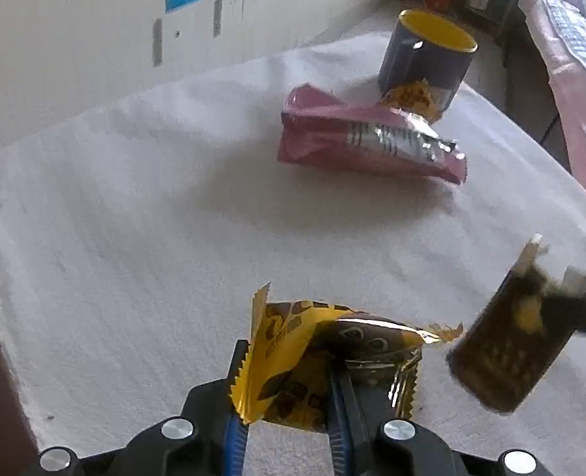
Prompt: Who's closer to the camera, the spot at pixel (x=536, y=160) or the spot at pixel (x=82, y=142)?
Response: The spot at pixel (x=82, y=142) sits closer.

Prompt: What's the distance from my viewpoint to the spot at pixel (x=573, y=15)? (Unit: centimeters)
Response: It's about 108.7 centimeters away.

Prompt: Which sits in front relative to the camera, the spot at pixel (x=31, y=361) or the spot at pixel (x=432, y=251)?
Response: The spot at pixel (x=31, y=361) is closest.

